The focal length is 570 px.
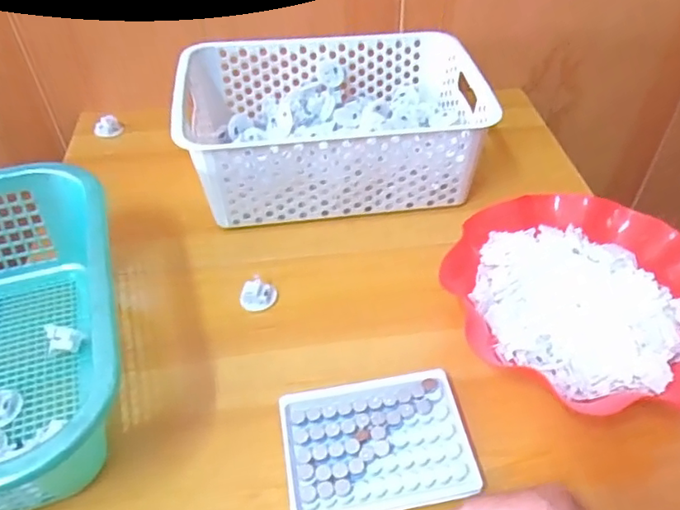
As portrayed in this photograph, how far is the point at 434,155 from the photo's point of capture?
57.1 centimetres

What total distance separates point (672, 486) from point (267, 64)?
0.580 meters

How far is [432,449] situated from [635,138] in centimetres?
71.0

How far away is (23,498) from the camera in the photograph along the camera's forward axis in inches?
14.77

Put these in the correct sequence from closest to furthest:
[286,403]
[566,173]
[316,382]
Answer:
[286,403], [316,382], [566,173]

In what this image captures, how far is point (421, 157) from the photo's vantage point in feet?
1.872

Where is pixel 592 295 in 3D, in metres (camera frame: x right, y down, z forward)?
(0.214, 0.035, 0.470)

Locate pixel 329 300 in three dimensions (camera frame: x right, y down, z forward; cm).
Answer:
(-0.9, 4.2, 53.0)

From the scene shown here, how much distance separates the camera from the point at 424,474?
40.0 cm

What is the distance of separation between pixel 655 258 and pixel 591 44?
430 millimetres

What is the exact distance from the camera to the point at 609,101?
856 millimetres

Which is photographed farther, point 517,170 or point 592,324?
point 517,170

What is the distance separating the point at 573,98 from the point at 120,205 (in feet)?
2.155

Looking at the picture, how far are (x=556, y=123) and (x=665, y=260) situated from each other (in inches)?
16.08

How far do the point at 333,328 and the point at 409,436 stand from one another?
0.130 metres

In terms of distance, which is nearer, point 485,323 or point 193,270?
point 485,323

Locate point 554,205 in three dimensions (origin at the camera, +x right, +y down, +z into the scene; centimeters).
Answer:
(20.1, -4.7, 52.6)

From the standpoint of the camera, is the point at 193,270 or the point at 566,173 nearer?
the point at 193,270

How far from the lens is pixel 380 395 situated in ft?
1.431

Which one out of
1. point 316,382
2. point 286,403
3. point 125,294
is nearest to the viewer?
point 286,403

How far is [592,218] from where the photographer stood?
533 mm

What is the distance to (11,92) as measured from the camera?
743mm

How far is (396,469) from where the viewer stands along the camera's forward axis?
15.86 inches
